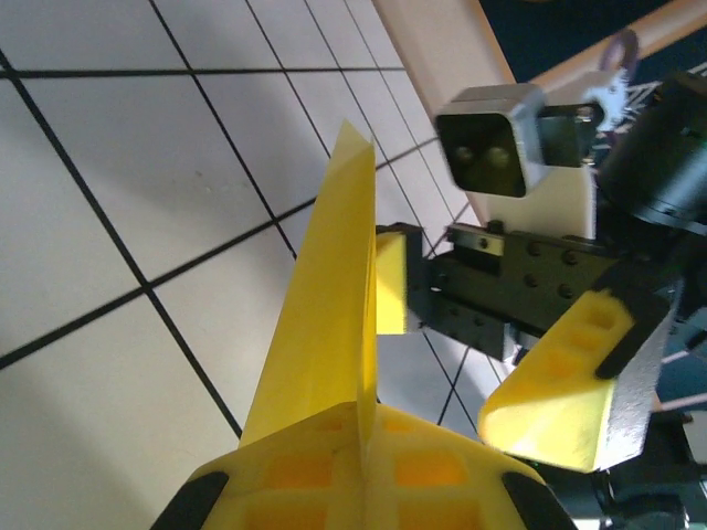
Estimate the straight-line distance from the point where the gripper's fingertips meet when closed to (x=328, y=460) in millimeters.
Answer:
25

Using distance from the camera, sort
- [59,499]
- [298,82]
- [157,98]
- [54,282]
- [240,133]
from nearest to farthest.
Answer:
[59,499], [54,282], [157,98], [240,133], [298,82]

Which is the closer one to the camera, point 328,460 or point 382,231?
point 328,460

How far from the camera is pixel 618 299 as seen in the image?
0.485ft

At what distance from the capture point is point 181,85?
0.247 m

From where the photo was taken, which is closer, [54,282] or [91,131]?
[54,282]

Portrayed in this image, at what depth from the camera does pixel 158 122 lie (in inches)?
8.88

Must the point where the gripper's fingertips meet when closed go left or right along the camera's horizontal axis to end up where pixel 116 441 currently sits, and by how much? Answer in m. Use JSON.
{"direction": "left", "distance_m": 0.089}

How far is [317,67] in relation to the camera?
386mm

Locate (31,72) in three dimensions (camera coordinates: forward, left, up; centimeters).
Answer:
(18.1, 13.4, 8.2)

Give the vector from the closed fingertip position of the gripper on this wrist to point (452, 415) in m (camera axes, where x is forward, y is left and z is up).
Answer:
(0.275, -0.084, -0.091)

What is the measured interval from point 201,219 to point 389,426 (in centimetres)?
17.8

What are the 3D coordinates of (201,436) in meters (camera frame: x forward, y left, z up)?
(0.188, 0.065, -0.073)

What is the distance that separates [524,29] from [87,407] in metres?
0.631

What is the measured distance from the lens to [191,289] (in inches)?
8.21

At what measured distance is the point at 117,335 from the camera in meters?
0.174

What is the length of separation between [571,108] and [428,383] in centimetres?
24.6

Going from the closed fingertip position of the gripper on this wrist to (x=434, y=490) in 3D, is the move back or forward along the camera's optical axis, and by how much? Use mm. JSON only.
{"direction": "back", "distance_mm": 34}

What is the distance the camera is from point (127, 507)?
0.514 feet

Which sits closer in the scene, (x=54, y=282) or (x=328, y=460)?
(x=328, y=460)

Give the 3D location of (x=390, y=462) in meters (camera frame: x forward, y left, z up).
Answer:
(0.068, -0.006, -0.030)

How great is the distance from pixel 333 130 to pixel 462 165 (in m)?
0.197

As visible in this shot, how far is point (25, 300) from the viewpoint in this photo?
153 mm

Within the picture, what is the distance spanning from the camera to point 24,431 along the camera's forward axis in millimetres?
141

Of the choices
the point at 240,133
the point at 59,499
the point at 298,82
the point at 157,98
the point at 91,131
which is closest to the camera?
the point at 59,499

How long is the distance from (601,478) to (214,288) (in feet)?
1.204

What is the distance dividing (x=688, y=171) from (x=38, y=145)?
0.280 metres
